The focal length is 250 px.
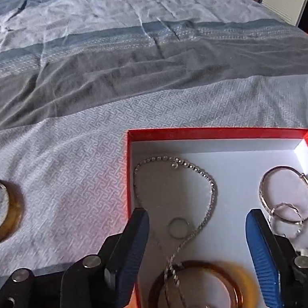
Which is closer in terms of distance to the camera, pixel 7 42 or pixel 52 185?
pixel 52 185

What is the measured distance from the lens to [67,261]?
19.2cm

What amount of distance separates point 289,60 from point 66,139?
0.438 m

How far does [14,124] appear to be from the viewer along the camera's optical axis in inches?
11.43

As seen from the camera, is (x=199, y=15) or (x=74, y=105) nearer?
(x=74, y=105)

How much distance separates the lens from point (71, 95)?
327mm

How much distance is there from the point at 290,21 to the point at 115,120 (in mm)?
1515

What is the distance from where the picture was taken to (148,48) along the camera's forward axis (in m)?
0.414

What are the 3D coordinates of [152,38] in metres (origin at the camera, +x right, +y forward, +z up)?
(-0.009, 0.447, 0.224)

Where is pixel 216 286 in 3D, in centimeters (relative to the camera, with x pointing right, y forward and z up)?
(4.8, 18.4, -11.2)

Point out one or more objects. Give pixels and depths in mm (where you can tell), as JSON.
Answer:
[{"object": "silver chain", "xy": [212, 194]}, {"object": "red box", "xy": [216, 133], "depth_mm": 239}, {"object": "amber bangle", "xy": [196, 302]}]

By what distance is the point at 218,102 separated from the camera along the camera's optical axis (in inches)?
12.34

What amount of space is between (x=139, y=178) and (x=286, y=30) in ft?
1.924

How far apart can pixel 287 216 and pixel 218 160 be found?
0.309ft

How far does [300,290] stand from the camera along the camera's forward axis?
0.192 feet

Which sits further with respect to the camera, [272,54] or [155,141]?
[272,54]

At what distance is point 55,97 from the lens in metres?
0.324

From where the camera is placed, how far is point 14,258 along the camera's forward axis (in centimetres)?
18.8
